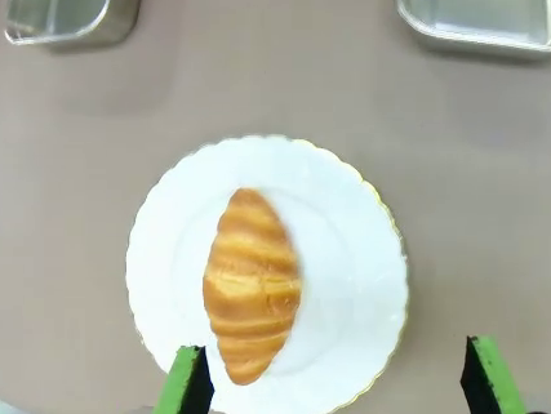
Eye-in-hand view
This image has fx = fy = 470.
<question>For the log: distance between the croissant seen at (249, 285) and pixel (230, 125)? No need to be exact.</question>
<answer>13 cm</answer>
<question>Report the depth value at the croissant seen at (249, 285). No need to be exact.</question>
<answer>31 cm</answer>
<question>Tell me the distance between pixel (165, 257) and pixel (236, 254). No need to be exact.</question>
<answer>8 cm</answer>
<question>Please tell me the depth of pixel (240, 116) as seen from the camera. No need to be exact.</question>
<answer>36 cm</answer>
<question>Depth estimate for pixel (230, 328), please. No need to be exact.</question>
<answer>32 cm</answer>
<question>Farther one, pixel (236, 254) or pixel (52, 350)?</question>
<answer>pixel (52, 350)</answer>
